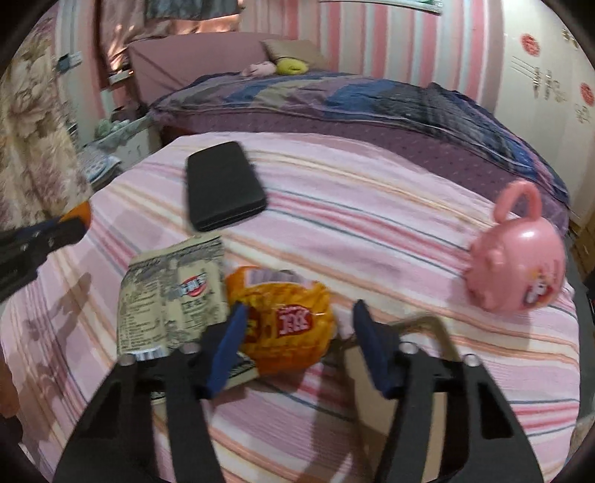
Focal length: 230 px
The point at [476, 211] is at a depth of 20 centimeters.
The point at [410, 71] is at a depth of 168 centimeters.
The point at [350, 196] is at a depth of 22 centimeters.
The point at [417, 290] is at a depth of 15 centimeters.
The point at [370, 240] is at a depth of 18 centimeters.
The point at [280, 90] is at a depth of 77 centimeters.
